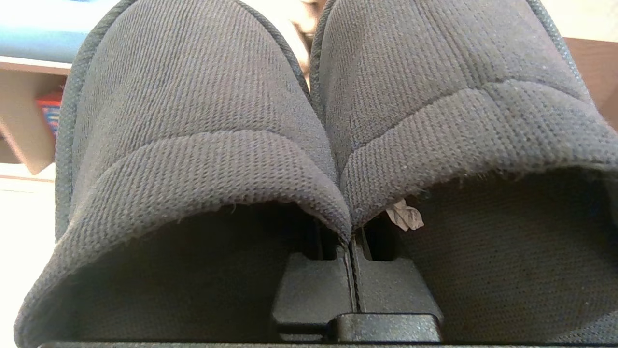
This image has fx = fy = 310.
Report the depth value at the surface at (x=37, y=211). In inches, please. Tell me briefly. The z-distance from the camera to the surface at (x=37, y=211) is 35.9 inches.
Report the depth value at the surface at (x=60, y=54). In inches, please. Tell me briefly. The z-distance from the camera to the surface at (x=60, y=54) is 27.6 inches.
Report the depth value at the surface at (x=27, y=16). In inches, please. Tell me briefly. The z-distance from the camera to the surface at (x=27, y=16) is 26.4 inches.
